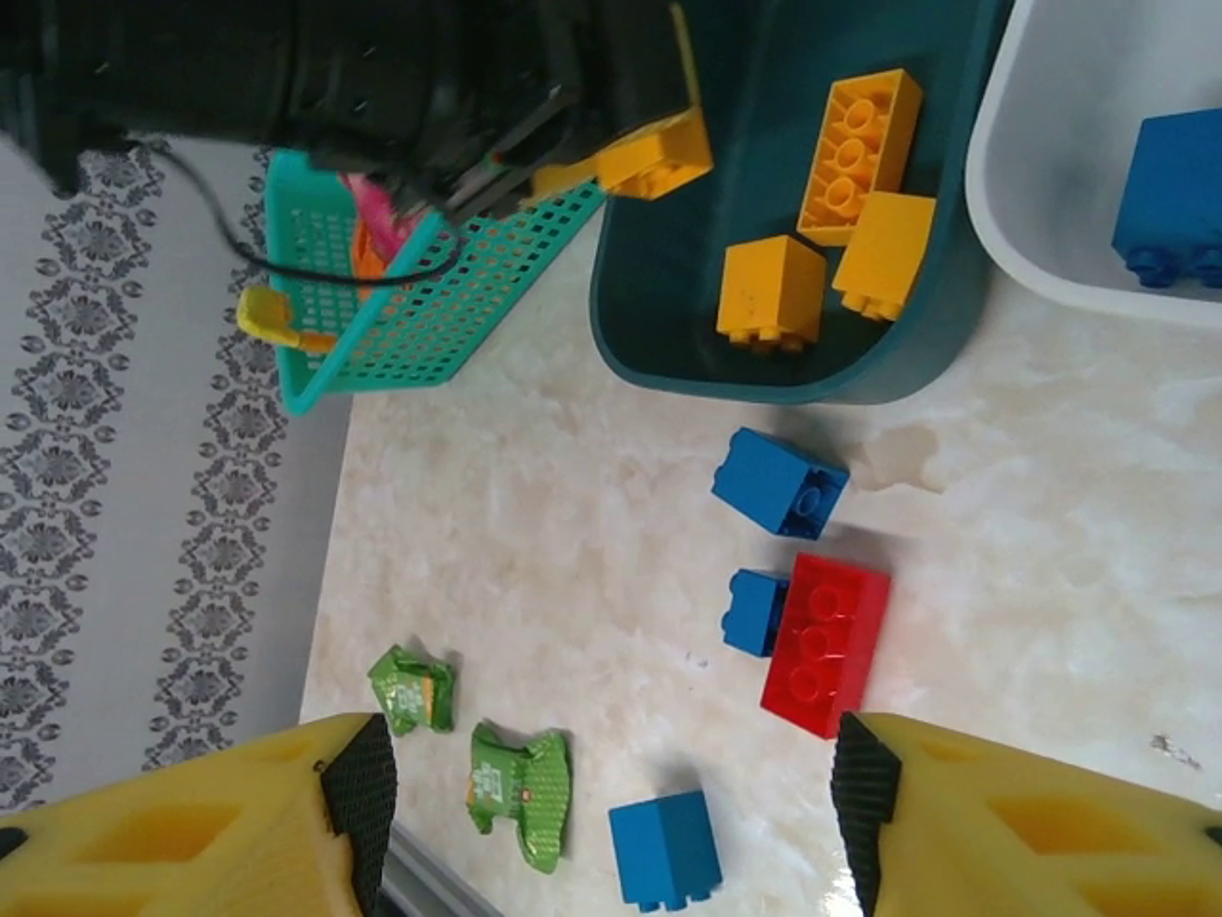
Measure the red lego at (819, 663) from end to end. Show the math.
Actual span ~ 6.4 cm
Edges: (804, 727), (845, 564)
Apparent span = sqrt((845 - 804)**2 + (727 - 564)**2) = 168 px
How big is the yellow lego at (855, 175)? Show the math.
Actual span ~ 6.8 cm
Edges: (838, 244), (881, 74)
Apparent span = sqrt((881 - 838)**2 + (244 - 74)**2) = 175 px
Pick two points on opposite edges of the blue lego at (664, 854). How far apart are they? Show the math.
Actual span ~ 4.4 cm
Edges: (618, 864), (715, 844)
Apparent span = sqrt((715 - 618)**2 + (864 - 844)**2) = 99 px
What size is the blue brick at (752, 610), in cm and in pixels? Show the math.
Actual span ~ 3.1 cm
Edges: (744, 651), (761, 574)
Apparent span = sqrt((761 - 744)**2 + (651 - 574)**2) = 79 px
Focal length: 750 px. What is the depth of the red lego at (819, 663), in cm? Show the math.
Depth = focal length * actual span / apparent span = 750 * 6.4 / 168 = 28.6 cm
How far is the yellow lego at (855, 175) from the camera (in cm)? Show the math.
Depth = focal length * actual span / apparent span = 750 * 6.8 / 175 = 29.1 cm
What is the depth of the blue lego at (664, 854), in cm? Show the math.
Depth = focal length * actual span / apparent span = 750 * 4.4 / 99 = 33.3 cm
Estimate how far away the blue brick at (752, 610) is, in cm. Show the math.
Depth = focal length * actual span / apparent span = 750 * 3.1 / 79 = 29.4 cm
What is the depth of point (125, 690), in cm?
61.7
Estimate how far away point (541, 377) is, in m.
0.474
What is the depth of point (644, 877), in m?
0.317
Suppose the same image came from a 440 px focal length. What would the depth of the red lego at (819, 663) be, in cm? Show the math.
Depth = focal length * actual span / apparent span = 440 * 6.4 / 168 = 16.8 cm
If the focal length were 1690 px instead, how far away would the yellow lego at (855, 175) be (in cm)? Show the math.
Depth = focal length * actual span / apparent span = 1690 * 6.8 / 175 = 65.7 cm
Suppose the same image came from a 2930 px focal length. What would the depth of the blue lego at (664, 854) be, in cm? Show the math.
Depth = focal length * actual span / apparent span = 2930 * 4.4 / 99 = 130.2 cm
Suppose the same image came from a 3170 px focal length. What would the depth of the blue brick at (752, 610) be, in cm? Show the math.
Depth = focal length * actual span / apparent span = 3170 * 3.1 / 79 = 124.4 cm
